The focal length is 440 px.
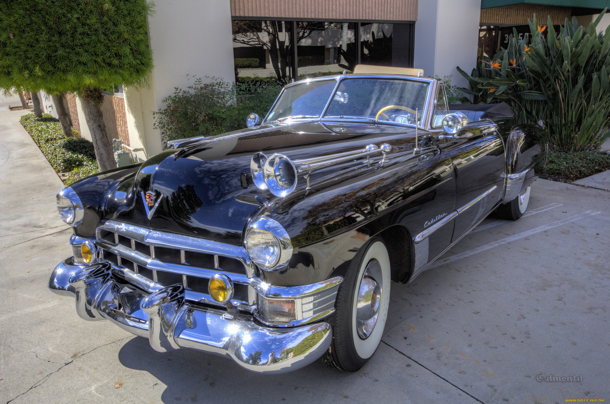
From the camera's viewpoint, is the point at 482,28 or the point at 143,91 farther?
the point at 482,28

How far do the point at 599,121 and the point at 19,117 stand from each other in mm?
21632

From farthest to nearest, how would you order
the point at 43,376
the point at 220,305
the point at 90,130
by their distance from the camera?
1. the point at 90,130
2. the point at 43,376
3. the point at 220,305

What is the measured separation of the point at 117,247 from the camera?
2.61m

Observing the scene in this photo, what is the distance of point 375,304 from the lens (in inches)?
105

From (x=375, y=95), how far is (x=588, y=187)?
14.7 ft

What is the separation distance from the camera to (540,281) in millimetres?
3547

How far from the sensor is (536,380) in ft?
7.94

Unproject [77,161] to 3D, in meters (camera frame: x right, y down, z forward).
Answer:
(-4.57, -0.81, 8.93)

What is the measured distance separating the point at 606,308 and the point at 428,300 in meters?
1.20

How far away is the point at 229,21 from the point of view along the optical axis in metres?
7.08

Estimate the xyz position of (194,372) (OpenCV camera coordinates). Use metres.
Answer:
(-0.65, 1.00, 2.61)

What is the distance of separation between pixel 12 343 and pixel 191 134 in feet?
13.3

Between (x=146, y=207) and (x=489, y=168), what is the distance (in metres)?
2.81

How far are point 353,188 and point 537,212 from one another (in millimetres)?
3827

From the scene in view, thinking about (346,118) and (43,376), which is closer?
(43,376)

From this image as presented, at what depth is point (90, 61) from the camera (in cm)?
520

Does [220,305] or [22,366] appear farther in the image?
[22,366]

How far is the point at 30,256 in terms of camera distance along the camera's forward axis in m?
4.46

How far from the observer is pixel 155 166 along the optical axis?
107 inches

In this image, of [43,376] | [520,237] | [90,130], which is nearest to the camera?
[43,376]

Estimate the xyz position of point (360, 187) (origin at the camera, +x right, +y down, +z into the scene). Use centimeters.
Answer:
(30, -8, 241)

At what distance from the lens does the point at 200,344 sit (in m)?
2.05
